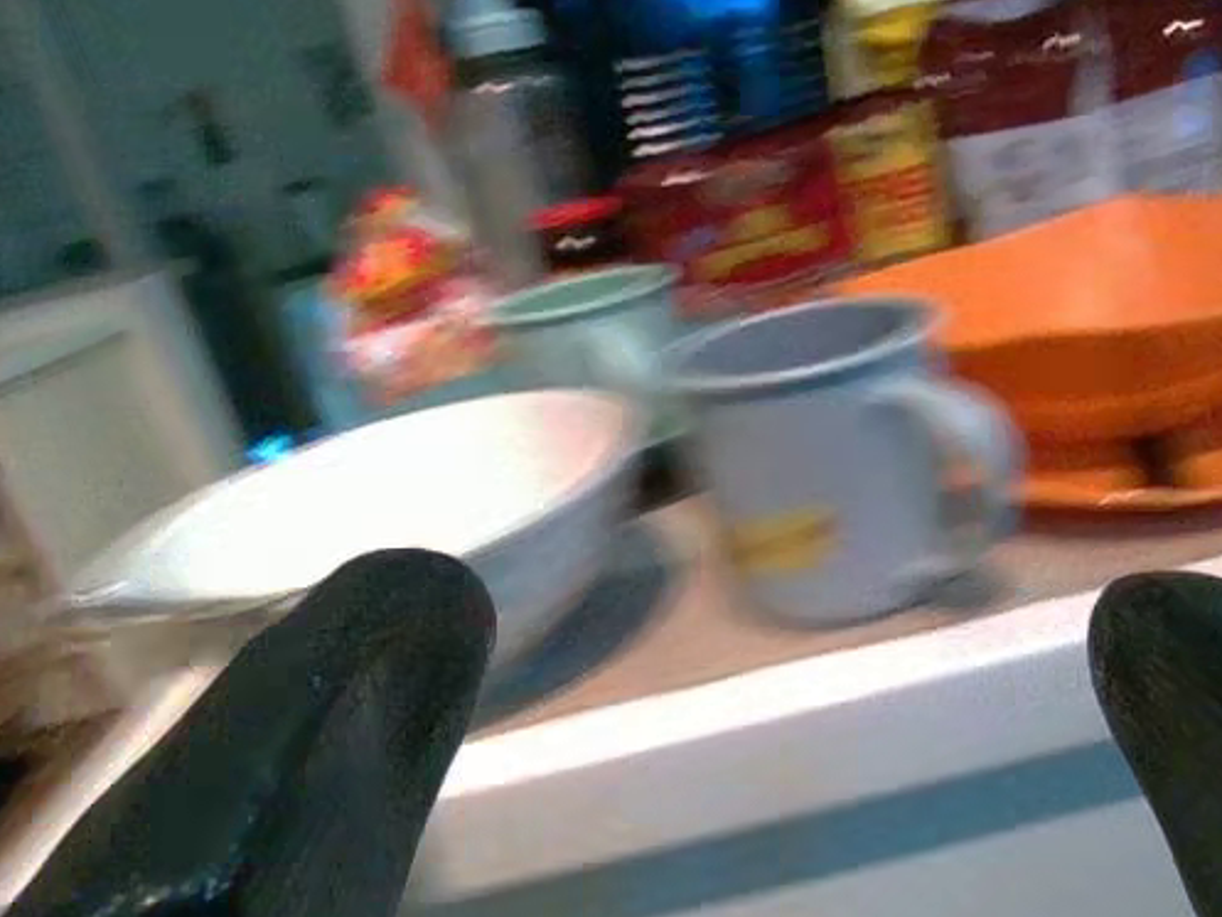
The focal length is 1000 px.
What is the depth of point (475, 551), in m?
0.234
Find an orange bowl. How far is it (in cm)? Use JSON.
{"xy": [1107, 276], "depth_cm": 42.5}
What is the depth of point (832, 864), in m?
0.296
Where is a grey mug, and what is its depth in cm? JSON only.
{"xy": [834, 441], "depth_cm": 26.2}
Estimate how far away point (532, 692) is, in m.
0.295
